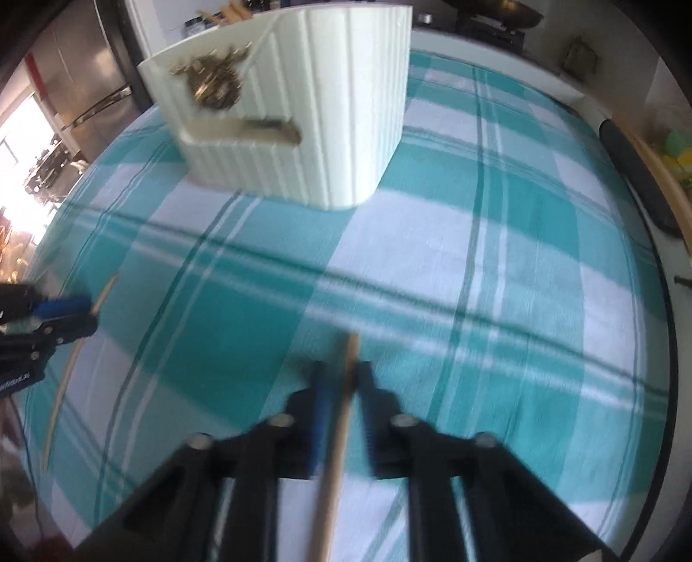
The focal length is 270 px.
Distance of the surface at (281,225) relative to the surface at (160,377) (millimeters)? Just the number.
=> 122
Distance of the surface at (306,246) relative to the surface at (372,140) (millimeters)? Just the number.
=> 74
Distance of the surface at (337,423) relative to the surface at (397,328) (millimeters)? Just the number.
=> 56
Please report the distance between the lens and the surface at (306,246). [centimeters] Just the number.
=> 15.6
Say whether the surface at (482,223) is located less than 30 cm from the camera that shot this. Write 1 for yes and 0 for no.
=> 1
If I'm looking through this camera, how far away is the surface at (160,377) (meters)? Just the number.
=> 0.126
